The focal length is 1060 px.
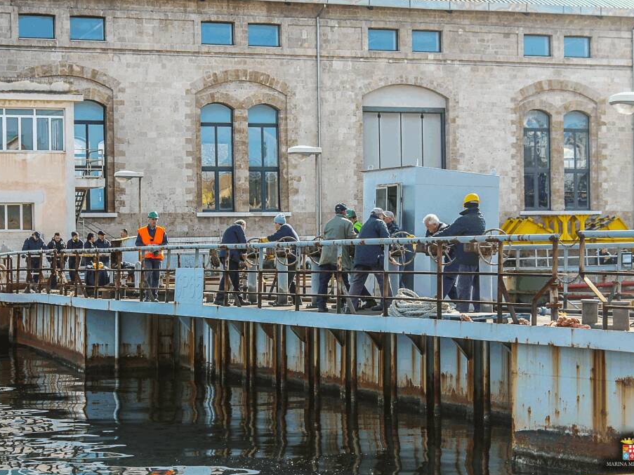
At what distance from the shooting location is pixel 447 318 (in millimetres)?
13268

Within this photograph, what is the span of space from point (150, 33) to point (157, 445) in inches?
934

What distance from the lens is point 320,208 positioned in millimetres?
37223

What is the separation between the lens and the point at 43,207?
32192 millimetres

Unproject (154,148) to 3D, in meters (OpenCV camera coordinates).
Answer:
(-5.51, -3.03, 35.82)

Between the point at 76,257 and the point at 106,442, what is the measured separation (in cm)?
803

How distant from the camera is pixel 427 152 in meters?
38.8

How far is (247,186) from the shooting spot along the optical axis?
121 feet

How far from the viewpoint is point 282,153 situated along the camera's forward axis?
37.3 meters

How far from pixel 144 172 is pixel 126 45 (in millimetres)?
4320

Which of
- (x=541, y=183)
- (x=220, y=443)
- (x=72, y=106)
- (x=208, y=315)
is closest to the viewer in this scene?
(x=220, y=443)

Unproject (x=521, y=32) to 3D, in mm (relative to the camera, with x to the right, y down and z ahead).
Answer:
(7494, -7520, 38840)

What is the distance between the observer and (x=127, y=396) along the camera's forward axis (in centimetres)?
1865

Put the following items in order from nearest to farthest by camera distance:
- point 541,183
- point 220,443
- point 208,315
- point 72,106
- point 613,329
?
point 613,329 → point 220,443 → point 208,315 → point 72,106 → point 541,183

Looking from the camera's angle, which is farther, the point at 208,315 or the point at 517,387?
the point at 208,315

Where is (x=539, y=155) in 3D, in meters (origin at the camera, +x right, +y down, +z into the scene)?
(8.34, -3.08, 39.69)

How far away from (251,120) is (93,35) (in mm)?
6139

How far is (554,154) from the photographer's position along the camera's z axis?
130 ft

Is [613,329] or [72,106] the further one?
[72,106]

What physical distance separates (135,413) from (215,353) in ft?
9.56

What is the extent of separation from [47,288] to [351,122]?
1664cm

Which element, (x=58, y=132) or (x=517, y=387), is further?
(x=58, y=132)

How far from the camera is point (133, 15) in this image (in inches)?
1398
